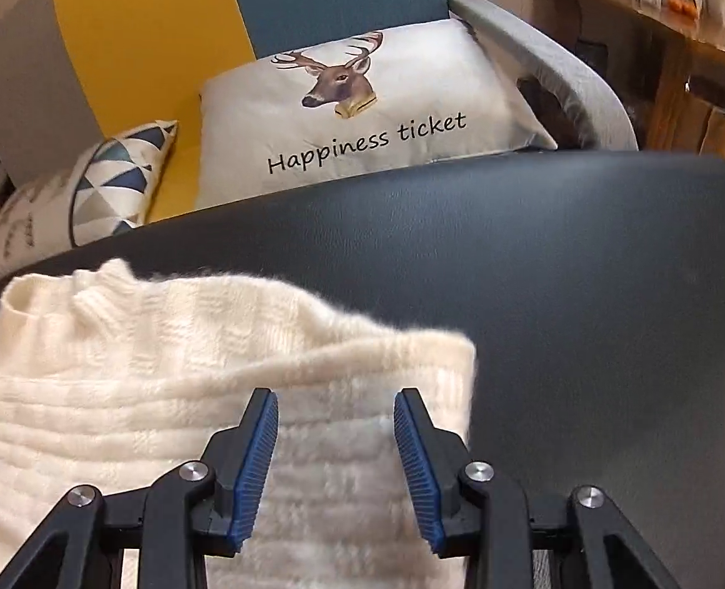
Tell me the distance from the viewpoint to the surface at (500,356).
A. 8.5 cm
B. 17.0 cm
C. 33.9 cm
B
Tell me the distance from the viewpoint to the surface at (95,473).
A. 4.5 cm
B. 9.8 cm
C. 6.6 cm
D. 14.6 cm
D
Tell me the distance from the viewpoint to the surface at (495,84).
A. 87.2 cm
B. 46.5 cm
B
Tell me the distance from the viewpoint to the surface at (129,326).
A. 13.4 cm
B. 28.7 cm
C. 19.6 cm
C
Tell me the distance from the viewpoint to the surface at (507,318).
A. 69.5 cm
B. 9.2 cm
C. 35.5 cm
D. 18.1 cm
D
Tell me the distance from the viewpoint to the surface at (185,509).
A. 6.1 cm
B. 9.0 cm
A
